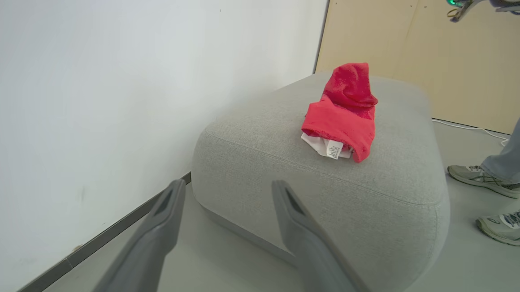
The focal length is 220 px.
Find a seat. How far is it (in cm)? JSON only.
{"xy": [349, 202], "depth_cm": 36.9}
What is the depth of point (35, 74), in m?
0.381
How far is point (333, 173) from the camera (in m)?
0.387
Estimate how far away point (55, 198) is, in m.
0.478
